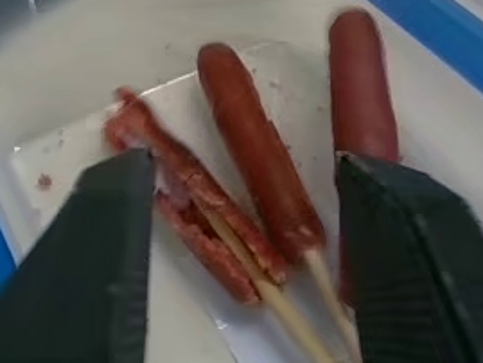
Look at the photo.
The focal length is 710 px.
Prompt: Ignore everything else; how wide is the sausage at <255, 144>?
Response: 1.5 centimetres

